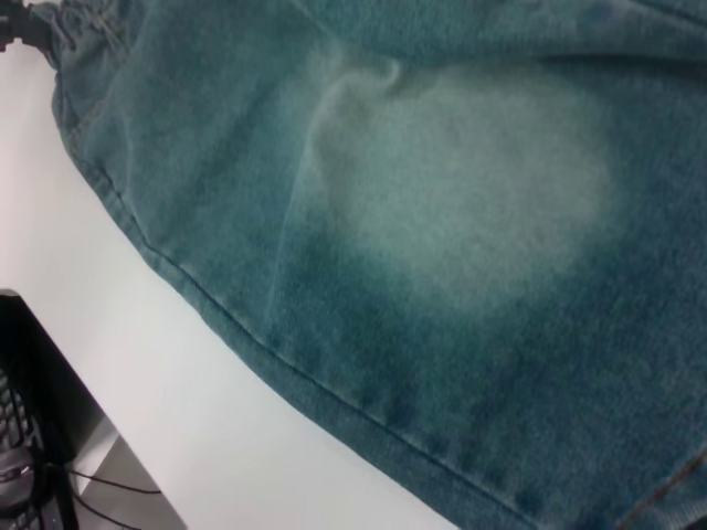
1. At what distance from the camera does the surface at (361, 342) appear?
26.5 cm.
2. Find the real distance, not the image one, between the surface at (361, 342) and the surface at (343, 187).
7.0 cm.
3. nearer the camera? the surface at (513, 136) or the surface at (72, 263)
The surface at (513, 136).
